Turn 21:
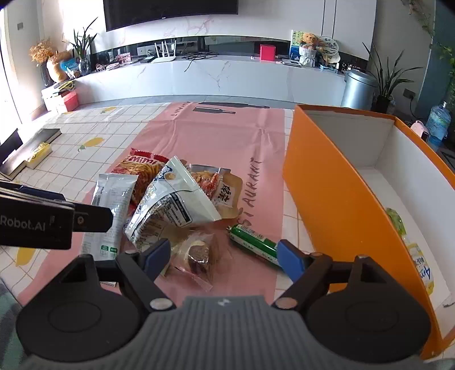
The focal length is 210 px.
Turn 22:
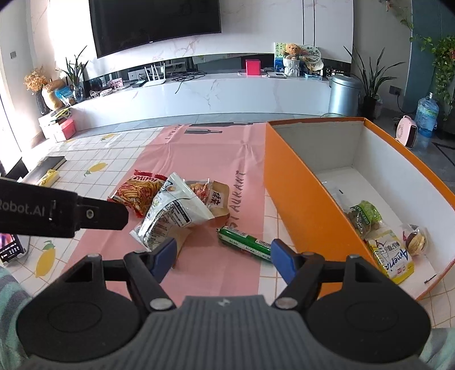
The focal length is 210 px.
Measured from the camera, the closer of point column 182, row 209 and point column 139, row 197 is point column 182, row 209.
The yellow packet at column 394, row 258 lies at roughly 0.216 m from the camera.
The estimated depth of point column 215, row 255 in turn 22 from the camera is 0.266 m.
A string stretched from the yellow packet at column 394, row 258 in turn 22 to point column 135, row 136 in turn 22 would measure 0.645 m.
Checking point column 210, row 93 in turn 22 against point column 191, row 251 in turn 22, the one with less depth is point column 191, row 251 in turn 22.
